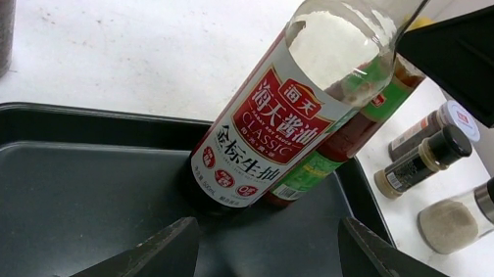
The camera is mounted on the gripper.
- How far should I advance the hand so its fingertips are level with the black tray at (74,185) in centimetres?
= 8.0
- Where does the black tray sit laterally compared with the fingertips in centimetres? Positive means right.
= -13.4
